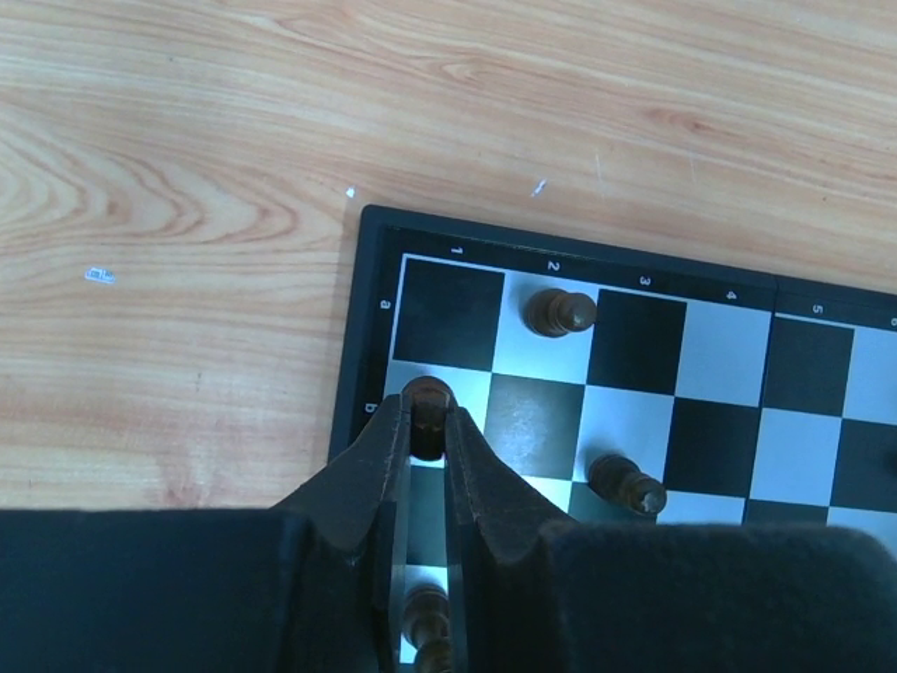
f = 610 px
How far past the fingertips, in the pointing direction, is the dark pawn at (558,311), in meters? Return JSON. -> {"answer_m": 0.036}
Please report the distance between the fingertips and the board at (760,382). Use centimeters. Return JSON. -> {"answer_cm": 12.6}
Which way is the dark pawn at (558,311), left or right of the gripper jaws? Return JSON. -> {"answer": "right"}
